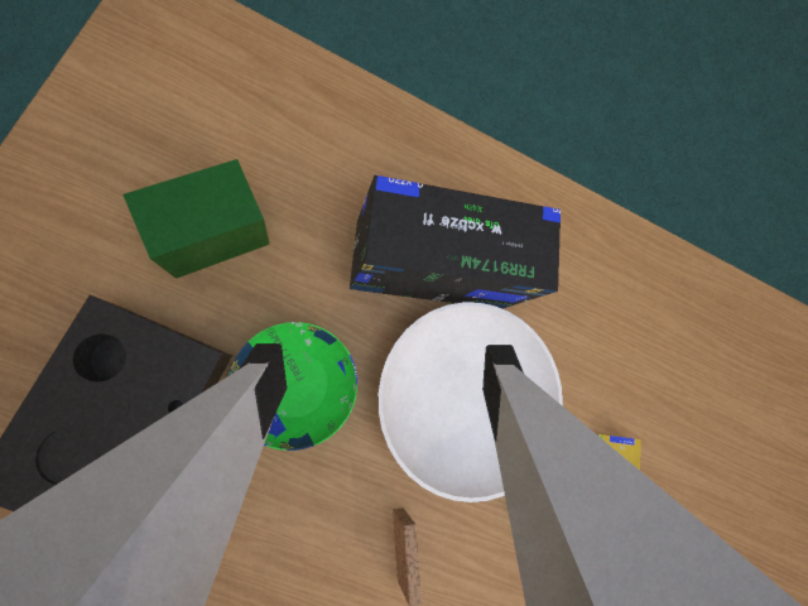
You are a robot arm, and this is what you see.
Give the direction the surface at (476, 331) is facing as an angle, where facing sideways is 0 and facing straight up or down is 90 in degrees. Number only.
46

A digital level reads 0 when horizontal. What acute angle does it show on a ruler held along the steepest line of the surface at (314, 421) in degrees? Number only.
36

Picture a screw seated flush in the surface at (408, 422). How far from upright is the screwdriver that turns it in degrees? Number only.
35

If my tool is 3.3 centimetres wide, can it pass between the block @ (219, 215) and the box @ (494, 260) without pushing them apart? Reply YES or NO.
YES.

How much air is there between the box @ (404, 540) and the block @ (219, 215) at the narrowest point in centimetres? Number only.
23.8

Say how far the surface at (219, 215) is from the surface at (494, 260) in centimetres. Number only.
19.0

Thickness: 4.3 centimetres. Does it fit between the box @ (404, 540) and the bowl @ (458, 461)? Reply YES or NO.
NO.

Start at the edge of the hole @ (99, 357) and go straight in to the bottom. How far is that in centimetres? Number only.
2.7

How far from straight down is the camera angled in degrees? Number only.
15

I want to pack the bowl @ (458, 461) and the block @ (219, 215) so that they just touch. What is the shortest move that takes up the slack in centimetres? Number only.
12.8

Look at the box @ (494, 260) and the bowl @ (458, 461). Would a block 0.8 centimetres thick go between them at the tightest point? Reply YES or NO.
NO.

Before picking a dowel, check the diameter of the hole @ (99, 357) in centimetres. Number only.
3.1

